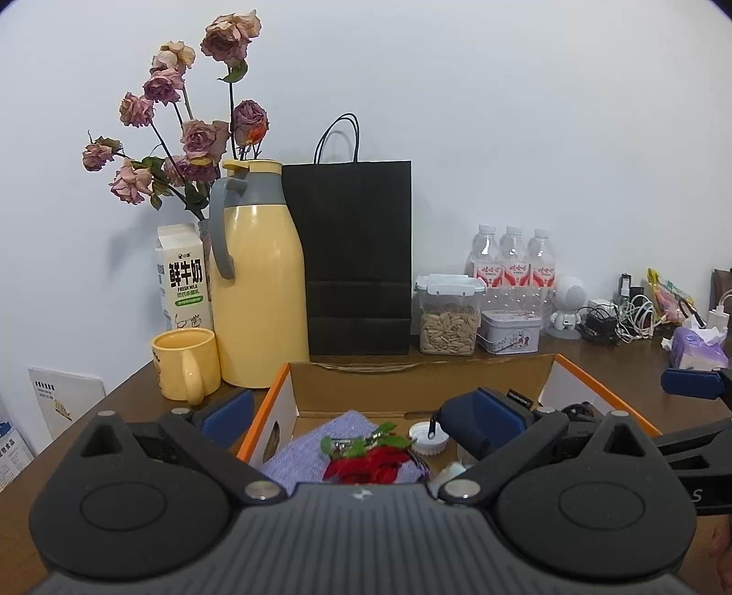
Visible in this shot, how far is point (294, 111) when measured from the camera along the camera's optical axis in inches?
23.60

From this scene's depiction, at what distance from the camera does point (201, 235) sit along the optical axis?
0.539m

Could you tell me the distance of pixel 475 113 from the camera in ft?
1.958

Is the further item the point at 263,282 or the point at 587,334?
the point at 587,334

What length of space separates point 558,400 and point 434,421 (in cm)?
18.5

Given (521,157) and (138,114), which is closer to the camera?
(138,114)

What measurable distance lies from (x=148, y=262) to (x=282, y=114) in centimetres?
44.2

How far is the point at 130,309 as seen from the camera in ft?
2.260

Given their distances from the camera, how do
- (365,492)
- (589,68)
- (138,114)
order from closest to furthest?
(365,492) < (138,114) < (589,68)

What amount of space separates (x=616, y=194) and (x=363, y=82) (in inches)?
25.25

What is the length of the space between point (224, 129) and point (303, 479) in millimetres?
477

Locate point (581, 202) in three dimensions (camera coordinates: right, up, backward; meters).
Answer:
(0.496, 0.234, -0.635)

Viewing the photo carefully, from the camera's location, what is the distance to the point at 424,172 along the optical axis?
63.0 centimetres

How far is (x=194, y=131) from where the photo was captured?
1.332 feet

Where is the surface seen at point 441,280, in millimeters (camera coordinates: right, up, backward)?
(136, 43, -584)

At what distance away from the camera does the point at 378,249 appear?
554mm

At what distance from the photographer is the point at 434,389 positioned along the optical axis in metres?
0.379

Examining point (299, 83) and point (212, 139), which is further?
point (299, 83)

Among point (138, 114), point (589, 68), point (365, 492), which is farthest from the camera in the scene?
point (589, 68)

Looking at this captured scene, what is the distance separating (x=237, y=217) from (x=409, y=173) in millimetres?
278

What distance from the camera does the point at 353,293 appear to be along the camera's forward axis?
572 mm

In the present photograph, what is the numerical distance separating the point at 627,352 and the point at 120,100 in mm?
1294

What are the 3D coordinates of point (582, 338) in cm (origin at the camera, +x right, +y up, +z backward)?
(47.8, -7.0, -63.3)
